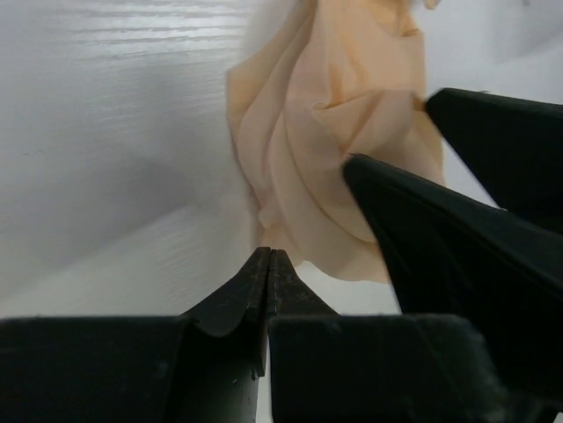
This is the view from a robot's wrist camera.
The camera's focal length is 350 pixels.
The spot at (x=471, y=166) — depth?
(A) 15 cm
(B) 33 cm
(A) 15 cm

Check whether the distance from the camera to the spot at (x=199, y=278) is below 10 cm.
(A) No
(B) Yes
(A) No

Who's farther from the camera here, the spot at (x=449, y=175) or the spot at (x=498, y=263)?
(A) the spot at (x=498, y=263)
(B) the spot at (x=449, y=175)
(B) the spot at (x=449, y=175)

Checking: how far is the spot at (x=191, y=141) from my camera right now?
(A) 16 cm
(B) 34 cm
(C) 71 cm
(A) 16 cm

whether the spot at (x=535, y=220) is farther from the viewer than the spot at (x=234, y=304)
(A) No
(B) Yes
(B) Yes

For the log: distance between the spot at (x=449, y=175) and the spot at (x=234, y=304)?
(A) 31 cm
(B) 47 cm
(A) 31 cm

